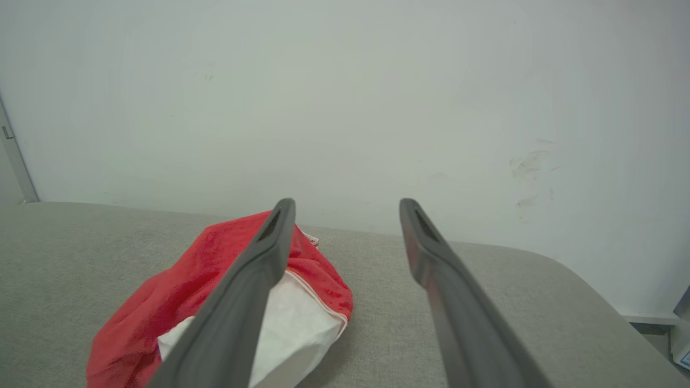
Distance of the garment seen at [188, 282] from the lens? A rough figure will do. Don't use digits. twenty-one centimetres
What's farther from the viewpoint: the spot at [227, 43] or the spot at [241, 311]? the spot at [227, 43]
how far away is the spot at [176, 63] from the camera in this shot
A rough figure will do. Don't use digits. fifty-nine centimetres
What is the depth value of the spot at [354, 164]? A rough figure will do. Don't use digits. sixty-three centimetres
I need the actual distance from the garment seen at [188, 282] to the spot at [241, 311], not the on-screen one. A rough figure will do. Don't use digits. nineteen centimetres
